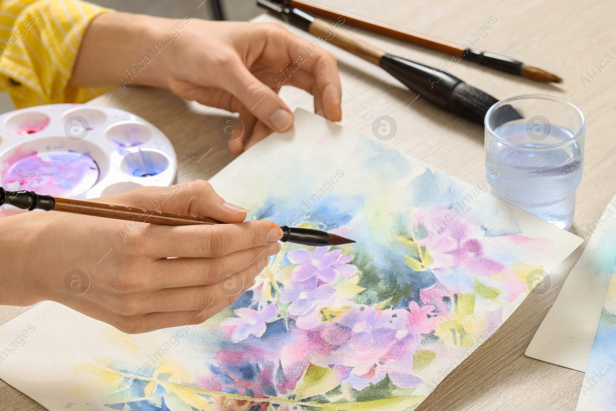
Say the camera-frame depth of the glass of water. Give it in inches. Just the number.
19.9

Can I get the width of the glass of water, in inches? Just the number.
2.6

